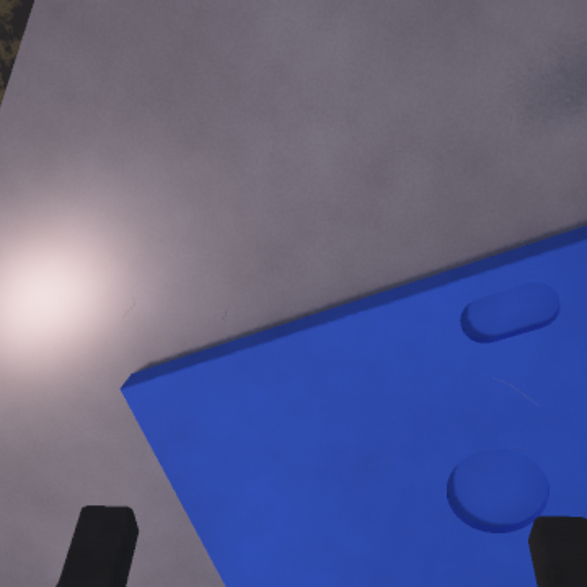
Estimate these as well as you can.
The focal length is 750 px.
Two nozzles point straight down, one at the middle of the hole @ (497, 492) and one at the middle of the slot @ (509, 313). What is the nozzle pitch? Approx. 2.6 inches.
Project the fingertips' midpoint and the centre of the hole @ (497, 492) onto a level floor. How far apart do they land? Approx. 3.3 inches.
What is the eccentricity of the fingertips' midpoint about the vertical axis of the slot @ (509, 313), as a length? Approx. 1.7 inches.
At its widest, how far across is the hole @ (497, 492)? Approx. 1.4 inches.
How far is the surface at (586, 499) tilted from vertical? Approx. 90 deg.
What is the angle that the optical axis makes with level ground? Approx. 67 deg.
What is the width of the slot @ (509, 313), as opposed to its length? Approx. 0.6 inches.
